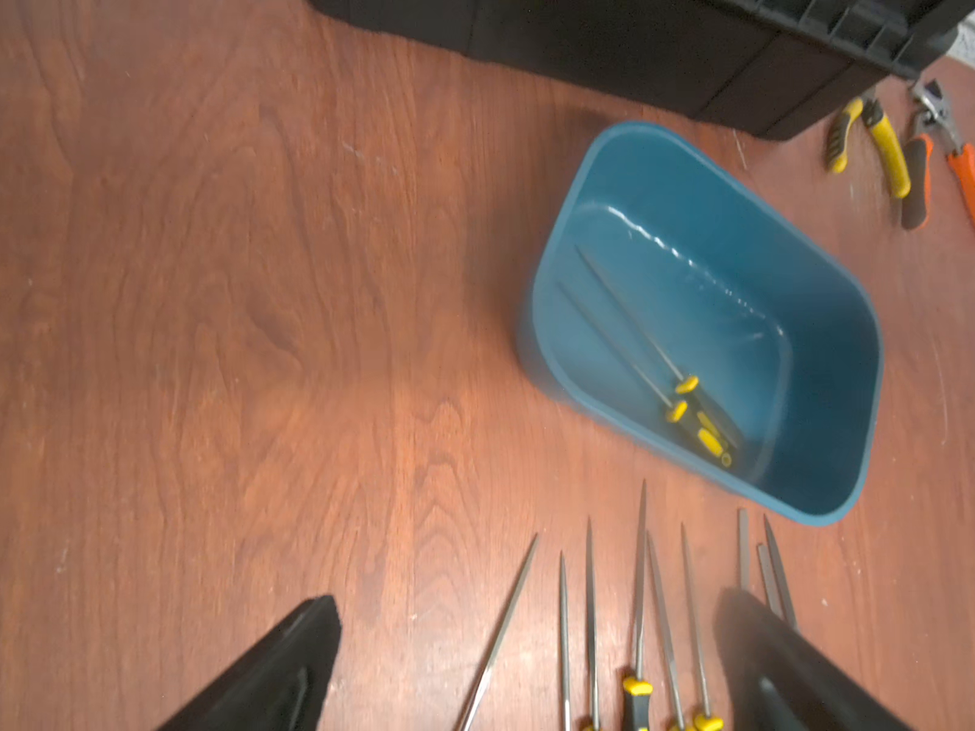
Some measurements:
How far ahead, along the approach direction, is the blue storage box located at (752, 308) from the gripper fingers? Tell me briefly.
The axial distance from the jaws to the blue storage box located at (752, 308) is 24.8cm.
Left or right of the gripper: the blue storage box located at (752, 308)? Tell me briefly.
To center on the blue storage box located at (752, 308), the arm must translate right.
